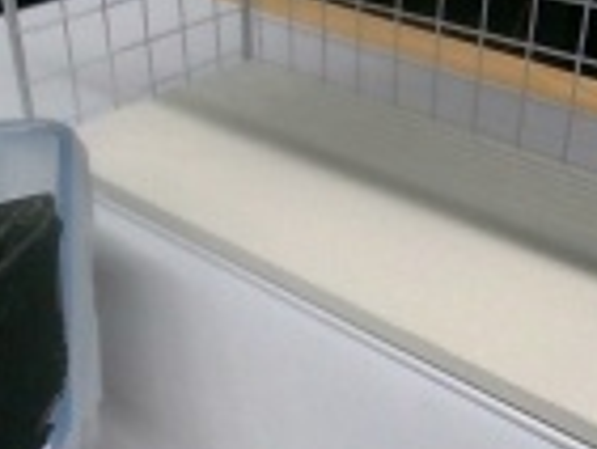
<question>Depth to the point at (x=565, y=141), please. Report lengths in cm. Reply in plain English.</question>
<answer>In camera coordinates, the point at (x=565, y=141) has a depth of 44.5 centimetres.</answer>
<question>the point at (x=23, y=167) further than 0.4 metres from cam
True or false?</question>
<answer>false</answer>
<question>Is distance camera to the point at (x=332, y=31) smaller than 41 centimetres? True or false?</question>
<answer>false</answer>
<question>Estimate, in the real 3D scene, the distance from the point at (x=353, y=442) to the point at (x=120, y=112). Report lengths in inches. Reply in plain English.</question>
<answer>In the real scene, the point at (x=353, y=442) and the point at (x=120, y=112) are separated by 10.2 inches, point to point.</answer>
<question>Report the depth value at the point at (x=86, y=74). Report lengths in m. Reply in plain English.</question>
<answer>In camera coordinates, the point at (x=86, y=74) has a depth of 0.574 metres.</answer>
